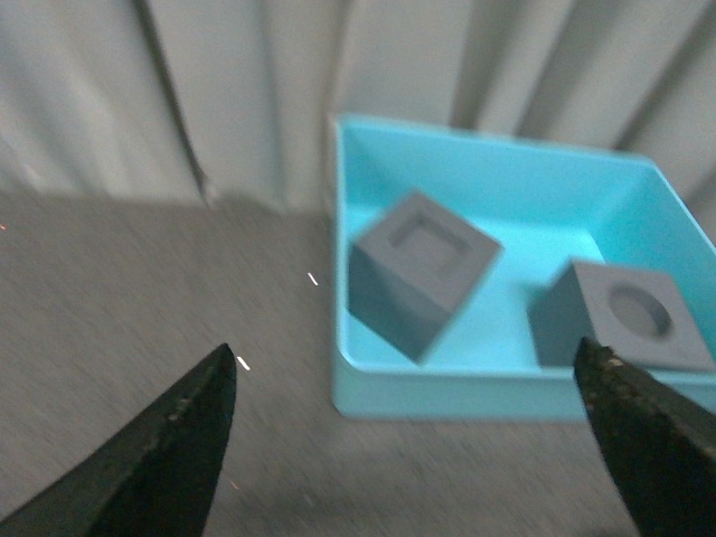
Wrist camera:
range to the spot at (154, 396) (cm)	32.0
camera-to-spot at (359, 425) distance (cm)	33.0
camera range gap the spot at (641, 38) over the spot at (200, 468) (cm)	26.6
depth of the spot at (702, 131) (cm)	41.9
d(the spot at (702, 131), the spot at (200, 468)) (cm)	51.9
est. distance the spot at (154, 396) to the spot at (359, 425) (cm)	15.0
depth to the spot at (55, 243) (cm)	39.0
